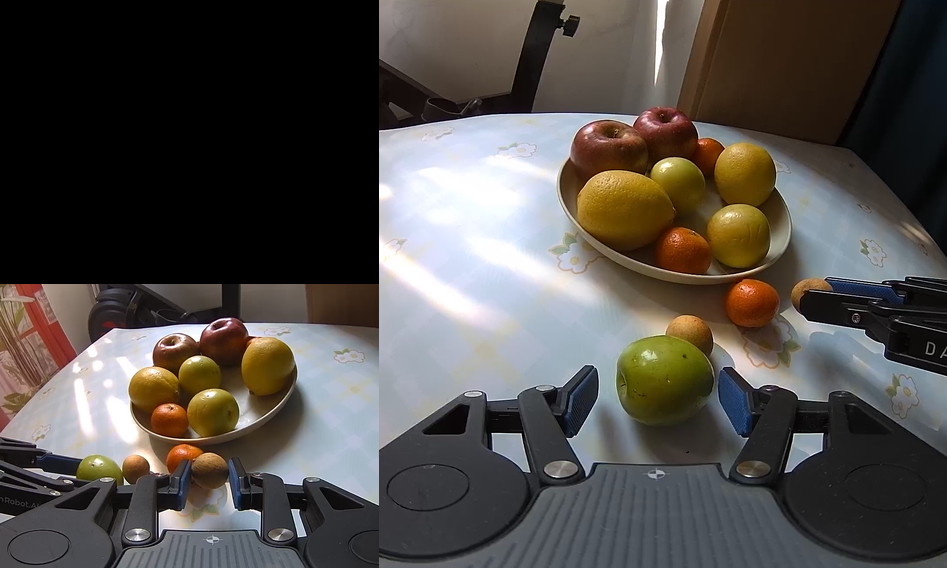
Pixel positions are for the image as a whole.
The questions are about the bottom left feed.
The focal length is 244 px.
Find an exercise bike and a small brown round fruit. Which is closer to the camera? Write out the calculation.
Exercise bike: at (143, 299), depth ≈ 89.5 cm
Small brown round fruit: at (210, 470), depth ≈ 13.8 cm
Comparison: 13.8 < 89.5
Closer: small brown round fruit
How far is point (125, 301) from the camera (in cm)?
91.8
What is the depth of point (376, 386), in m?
0.23
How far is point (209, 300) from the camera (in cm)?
110.1
